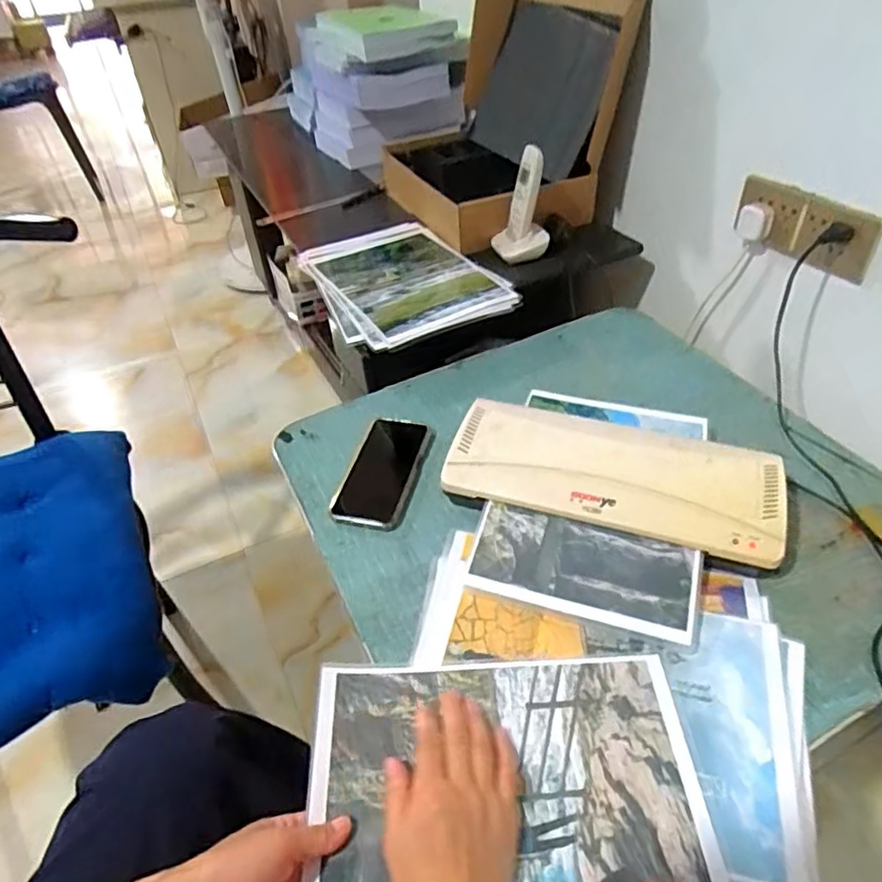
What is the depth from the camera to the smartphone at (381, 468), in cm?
72.0
